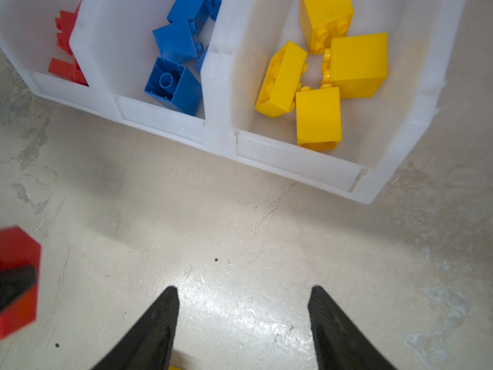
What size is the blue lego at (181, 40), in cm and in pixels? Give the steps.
True size: about 3.7 cm
Edges: (159, 50), (194, 36)
Size in pixels = sqrt((194 - 159)^2 + (50 - 36)^2) = 38 px
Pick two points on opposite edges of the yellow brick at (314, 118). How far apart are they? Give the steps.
True size: about 3.2 cm
Edges: (296, 119), (340, 117)
Size in pixels = sqrt((340 - 296)^2 + (119 - 117)^2) = 44 px
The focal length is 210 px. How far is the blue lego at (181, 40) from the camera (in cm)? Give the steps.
Depth = focal length * true size / size in pixels = 210 * 3.7 / 38 = 20.4 cm
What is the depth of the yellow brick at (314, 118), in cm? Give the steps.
Depth = focal length * true size / size in pixels = 210 * 3.2 / 44 = 15.3 cm
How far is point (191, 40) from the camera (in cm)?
20.8
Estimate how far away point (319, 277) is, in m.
0.183
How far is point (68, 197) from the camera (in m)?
0.260
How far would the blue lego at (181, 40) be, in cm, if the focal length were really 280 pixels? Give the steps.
Depth = focal length * true size / size in pixels = 280 * 3.7 / 38 = 27.3 cm
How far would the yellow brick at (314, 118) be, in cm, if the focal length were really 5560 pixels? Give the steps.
Depth = focal length * true size / size in pixels = 5560 * 3.2 / 44 = 404.4 cm
